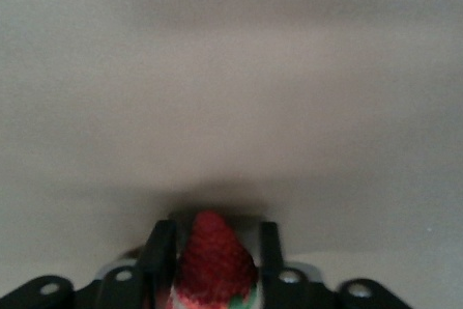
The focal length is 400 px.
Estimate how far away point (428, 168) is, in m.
0.15
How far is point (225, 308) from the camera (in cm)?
13.4
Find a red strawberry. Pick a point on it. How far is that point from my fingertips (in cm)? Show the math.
Where the fingertips would meet: at (218, 245), depth ≈ 16.4 cm
Red strawberry: at (218, 273), depth ≈ 13.6 cm
Forward = object depth − fingertip depth = 13.6 − 16.4 = -2.8 cm
Right of the fingertips ≈ 0.2 cm
Down from the fingertips ≈ 0.0 cm
Straight-line distance = √(forward² + right² + down²) = √((-2.8)² + 0.2² + 0.0²) = 2.8 cm
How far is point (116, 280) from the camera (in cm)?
11.3
